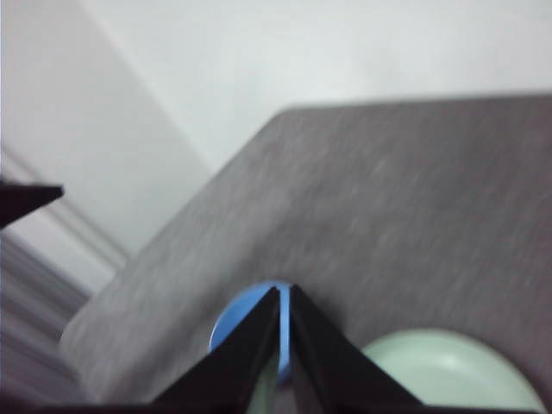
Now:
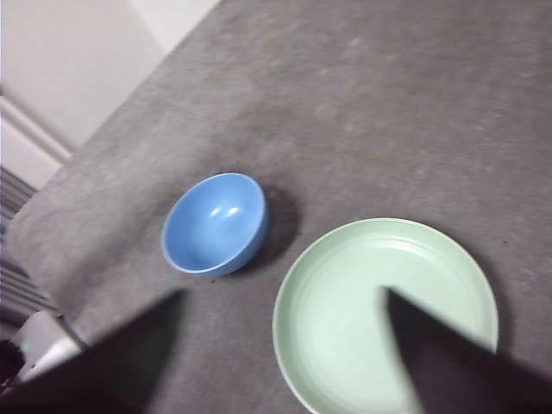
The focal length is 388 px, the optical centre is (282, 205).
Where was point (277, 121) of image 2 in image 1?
[315, 233]
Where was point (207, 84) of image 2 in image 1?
[249, 200]
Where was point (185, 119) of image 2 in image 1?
[229, 231]
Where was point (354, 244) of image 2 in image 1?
[398, 356]
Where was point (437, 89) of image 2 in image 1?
[462, 206]
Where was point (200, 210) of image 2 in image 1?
hidden
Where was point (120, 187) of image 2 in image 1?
[168, 295]
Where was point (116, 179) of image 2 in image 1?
[165, 288]
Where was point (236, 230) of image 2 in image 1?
hidden
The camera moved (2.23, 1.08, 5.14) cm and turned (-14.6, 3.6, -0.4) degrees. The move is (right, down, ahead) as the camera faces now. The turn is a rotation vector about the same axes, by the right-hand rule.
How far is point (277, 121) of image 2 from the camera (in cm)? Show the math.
In image 1: (315, 233)
Lens distortion: small
With the camera's turn undone = (315, 233) rotated by (14.6, -3.6, 0.4) degrees = (291, 133)
Shift in x = 291 - 277 = 14 px
Pixels from centre = 291 - 282 = 9 px
Depth = (focal length * move right - pixels from centre * move ahead) / shift = (388 * 2.23 - 9 * 5.14) / 14 = (865.24 - 46.26) / 14 = 818.98 / 14 = 58.5 cm
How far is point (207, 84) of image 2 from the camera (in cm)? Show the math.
In image 1: (249, 200)
Lens distortion: small
With the camera's turn undone = (249, 200) rotated by (14.6, -3.6, 0.4) degrees = (223, 98)
Shift in x = 223 - 207 = 16 px
Pixels from centre = 223 - 282 = -59 px
Depth = (focal length * move right - pixels from centre * move ahead) / shift = (388 * 2.23 - (-59) * 5.14) / 16 = (865.24 - (-303.26)) / 16 = 1168.5 / 16 = 73.0 cm
